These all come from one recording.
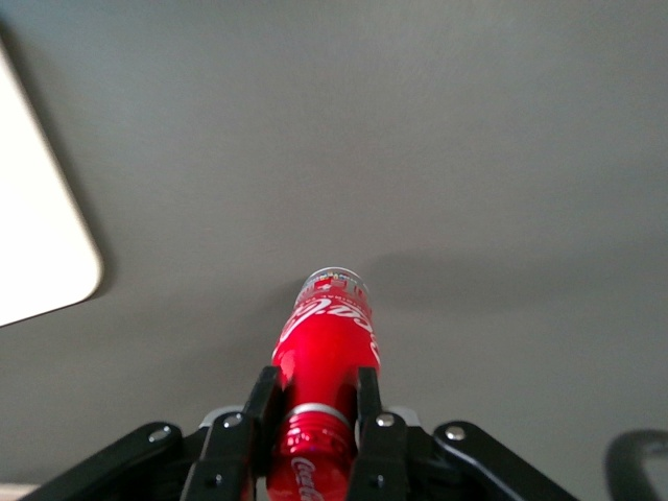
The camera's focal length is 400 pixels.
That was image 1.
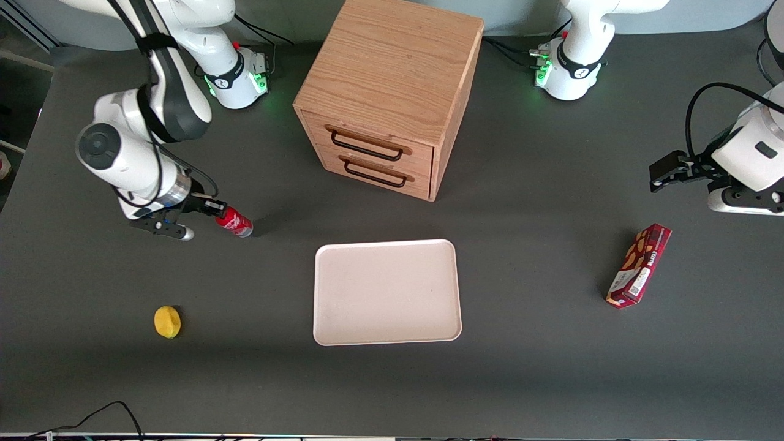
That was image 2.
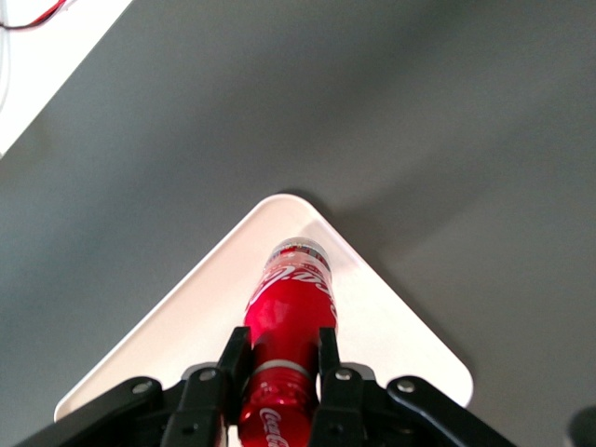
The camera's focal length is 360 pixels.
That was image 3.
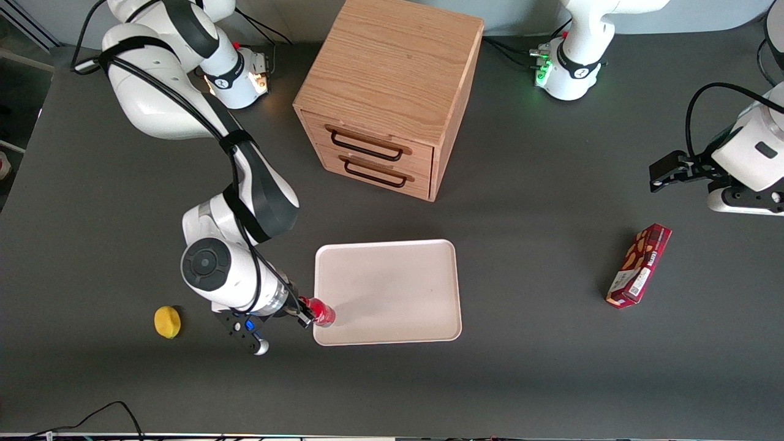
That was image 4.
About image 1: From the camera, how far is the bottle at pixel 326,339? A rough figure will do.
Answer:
Approx. 6 in.
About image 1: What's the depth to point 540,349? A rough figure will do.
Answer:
Approx. 15 in.
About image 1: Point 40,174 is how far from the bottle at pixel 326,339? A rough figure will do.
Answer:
Approx. 12 in.
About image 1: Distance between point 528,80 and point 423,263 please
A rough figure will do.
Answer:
Approx. 7 in.
